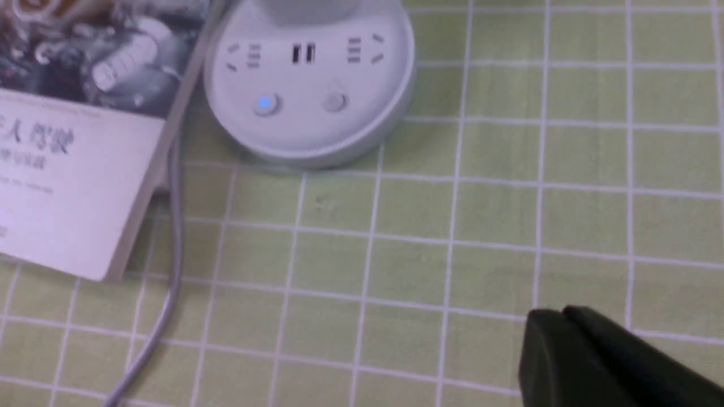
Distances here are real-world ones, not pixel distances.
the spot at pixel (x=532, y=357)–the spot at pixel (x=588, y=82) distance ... 26.5 cm
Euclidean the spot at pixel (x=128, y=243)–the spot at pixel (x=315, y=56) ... 15.7 cm
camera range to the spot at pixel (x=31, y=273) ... 34.8 cm
